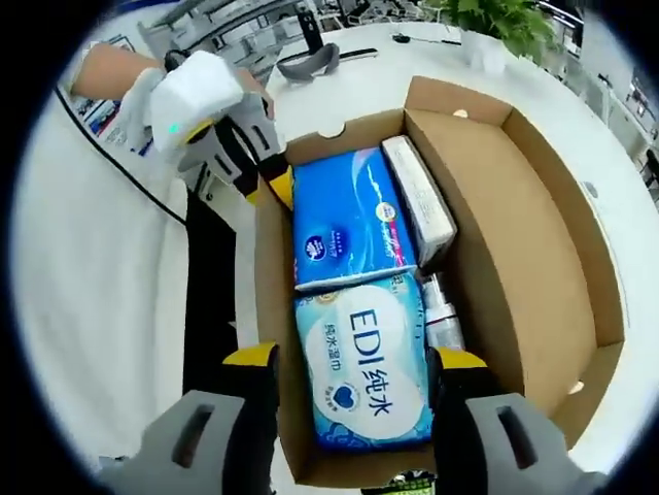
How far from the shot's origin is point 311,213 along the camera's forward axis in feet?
0.608

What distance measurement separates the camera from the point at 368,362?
12.8 cm

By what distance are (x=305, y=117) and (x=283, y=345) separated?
395mm

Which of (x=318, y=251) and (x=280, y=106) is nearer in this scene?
(x=318, y=251)

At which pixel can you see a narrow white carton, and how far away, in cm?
(420,199), 16.2 cm

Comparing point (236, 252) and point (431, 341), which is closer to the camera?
point (431, 341)

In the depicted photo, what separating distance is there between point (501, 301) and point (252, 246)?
10.62 inches

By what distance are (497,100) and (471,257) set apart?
210 mm

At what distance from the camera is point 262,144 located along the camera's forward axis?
0.543ft

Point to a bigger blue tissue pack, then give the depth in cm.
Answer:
(350,217), 17.5 cm

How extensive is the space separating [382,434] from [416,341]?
7.1 cm

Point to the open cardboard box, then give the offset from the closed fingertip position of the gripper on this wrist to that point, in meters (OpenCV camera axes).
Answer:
[530, 222], offset (0.141, -0.081, 0.003)

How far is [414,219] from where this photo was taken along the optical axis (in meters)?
0.162

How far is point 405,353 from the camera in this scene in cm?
12.6

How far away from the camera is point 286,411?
0.115m

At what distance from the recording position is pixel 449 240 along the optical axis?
15.6 centimetres

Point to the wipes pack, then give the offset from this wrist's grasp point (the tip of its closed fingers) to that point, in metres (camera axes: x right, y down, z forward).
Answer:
(362, 371), offset (-0.001, 0.022, -0.001)

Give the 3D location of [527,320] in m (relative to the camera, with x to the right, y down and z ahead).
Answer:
(0.111, 0.041, 0.094)

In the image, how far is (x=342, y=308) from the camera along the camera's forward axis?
0.148 metres

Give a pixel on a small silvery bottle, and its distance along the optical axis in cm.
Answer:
(441, 309), 16.1 cm

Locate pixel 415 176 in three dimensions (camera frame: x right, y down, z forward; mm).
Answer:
(58, -64, 170)

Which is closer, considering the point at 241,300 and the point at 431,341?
the point at 431,341

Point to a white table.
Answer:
(340,88)
